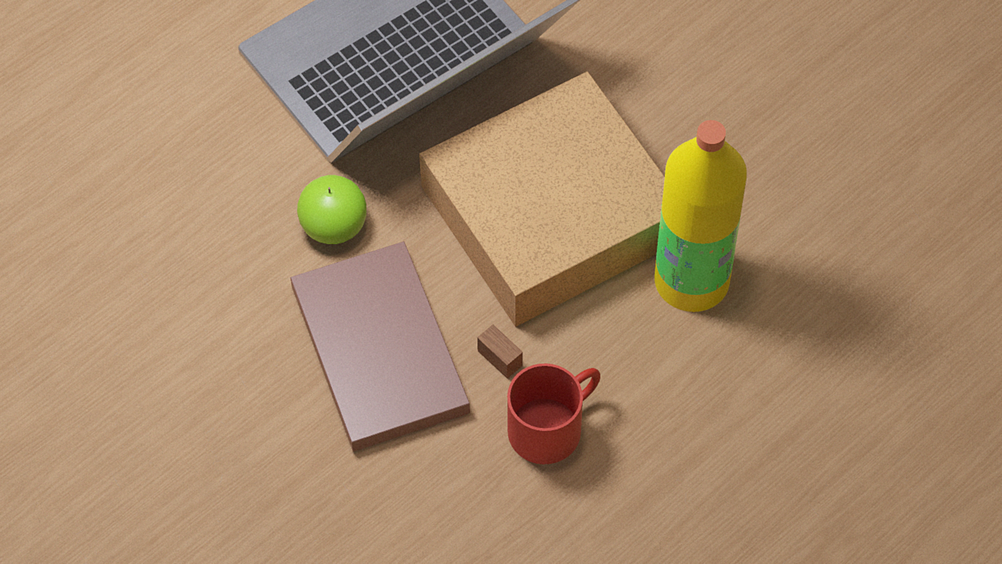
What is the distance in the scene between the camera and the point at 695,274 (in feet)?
8.583

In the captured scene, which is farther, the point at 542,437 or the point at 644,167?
the point at 644,167

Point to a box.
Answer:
(548,197)

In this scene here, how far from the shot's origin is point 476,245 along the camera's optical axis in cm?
267.3

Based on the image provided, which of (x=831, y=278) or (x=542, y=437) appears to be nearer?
(x=542, y=437)

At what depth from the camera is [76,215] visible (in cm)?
276.1

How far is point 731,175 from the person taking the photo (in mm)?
2480

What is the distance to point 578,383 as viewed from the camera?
100.41 inches

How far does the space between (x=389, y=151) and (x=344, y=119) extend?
6.7 centimetres

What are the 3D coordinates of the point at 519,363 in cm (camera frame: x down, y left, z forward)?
(9.2, -2.2, 264.6)

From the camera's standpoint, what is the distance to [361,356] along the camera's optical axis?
2636mm

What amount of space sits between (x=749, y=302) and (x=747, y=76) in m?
0.319

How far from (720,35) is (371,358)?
2.056 feet

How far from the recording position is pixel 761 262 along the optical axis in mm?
2724

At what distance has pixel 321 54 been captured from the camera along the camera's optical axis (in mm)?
2860

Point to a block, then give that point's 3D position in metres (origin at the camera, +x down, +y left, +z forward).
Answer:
(499, 351), at (0.079, 0.001, 2.629)

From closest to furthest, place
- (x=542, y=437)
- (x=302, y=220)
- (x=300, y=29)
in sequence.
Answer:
(x=542, y=437), (x=302, y=220), (x=300, y=29)

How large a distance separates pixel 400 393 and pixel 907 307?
0.597 meters

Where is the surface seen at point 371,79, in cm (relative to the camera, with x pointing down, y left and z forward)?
(-24.8, 15.9, 284.0)
